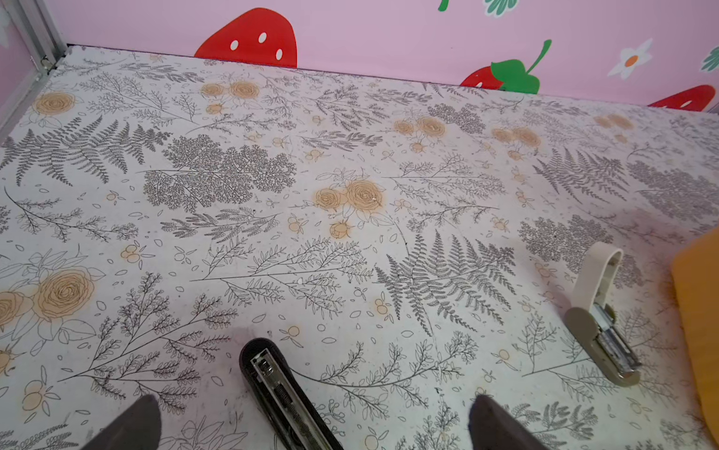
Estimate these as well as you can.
Prompt: Measured from the camera, is the point at column 29, row 361 farther than the point at column 57, row 137? Yes or no?
Response: No

Prompt: Measured from the camera, is the point at column 311, row 446 farther than the point at column 674, row 8? Yes or no?
Response: No

Prompt: Measured from the camera, is the point at column 612, row 297 farther than the point at column 36, row 217? Yes or no?
Response: Yes

Prompt: How far back from the lens is the point at column 281, row 197?
Response: 32.3 centimeters

Prompt: how far is it the point at column 36, row 217 to the point at column 57, row 137
Response: 10.4 centimeters

Prompt: The point at column 281, row 197 and the point at column 311, row 446: distance?
Response: 21.2 centimeters

